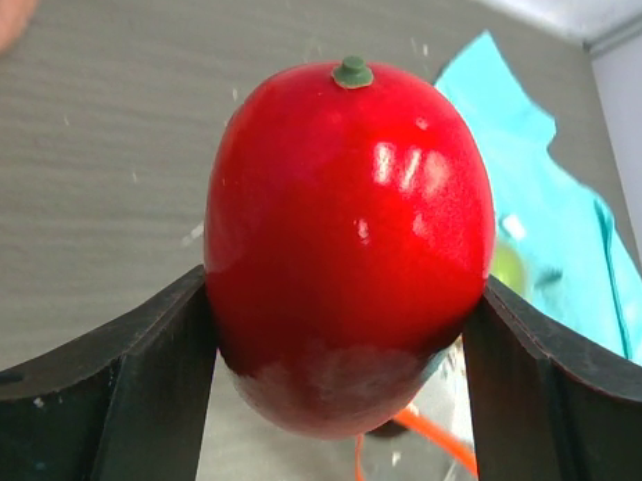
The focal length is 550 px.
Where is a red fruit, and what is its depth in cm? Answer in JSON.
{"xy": [347, 243], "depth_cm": 9.1}
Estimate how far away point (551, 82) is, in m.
0.772
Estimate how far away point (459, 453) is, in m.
0.323
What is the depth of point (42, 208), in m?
0.332
